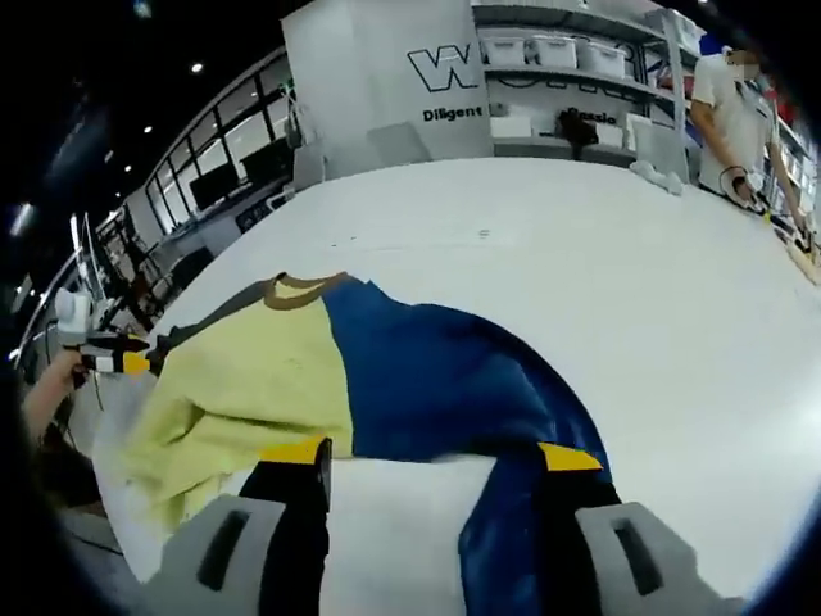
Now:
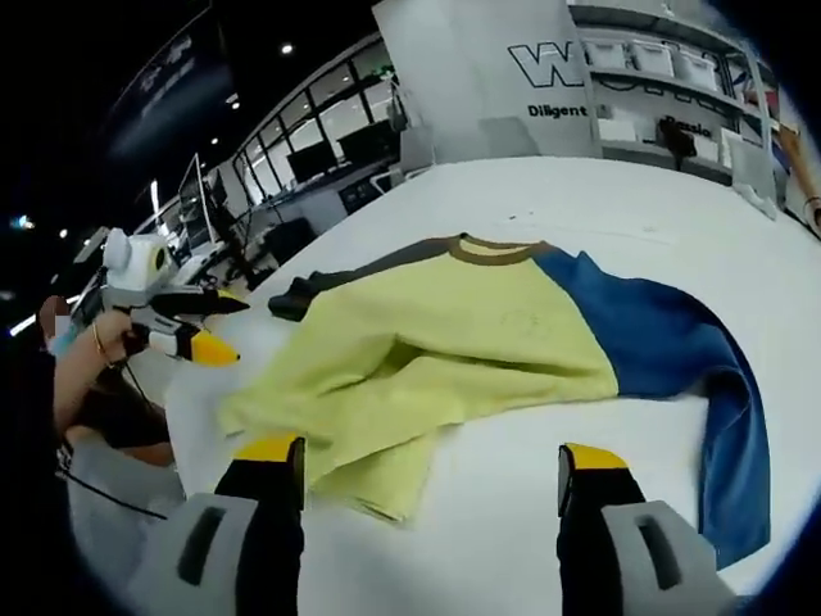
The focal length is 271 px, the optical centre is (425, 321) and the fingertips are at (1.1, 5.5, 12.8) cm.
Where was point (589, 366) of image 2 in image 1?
[331, 422]
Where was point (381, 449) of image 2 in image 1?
[182, 491]
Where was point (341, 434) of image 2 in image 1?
[165, 477]
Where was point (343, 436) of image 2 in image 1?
[165, 479]
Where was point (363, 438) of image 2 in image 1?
[172, 482]
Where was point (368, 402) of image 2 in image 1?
[178, 453]
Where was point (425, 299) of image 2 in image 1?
[231, 353]
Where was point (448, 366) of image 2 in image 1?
[218, 425]
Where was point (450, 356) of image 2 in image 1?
[221, 415]
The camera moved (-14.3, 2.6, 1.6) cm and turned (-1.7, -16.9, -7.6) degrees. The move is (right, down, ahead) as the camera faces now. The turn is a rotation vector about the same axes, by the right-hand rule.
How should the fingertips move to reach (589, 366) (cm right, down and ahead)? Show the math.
In image 1: (331, 422)
Lens distortion: too large to triangulate
Estimated depth ≈ 17.1 cm
Right of the camera ≈ 12.0 cm
Down from the camera ≈ 3.3 cm
Offset = (right, down, depth) - fingertips = (12.0, 3.3, 17.1) - (1.1, 5.5, 12.8) = (10.9, -2.2, 4.3) cm
Between the fingers? no
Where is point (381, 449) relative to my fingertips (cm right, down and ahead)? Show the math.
In image 1: (182, 491)
Lens distortion: too large to triangulate
Estimated depth ≈ 16.2 cm
Right of the camera ≈ -2.9 cm
Down from the camera ≈ 8.4 cm
Offset = (right, down, depth) - fingertips = (-2.9, 8.4, 16.2) - (1.1, 5.5, 12.8) = (-4.0, 2.9, 3.4) cm
Between the fingers? no
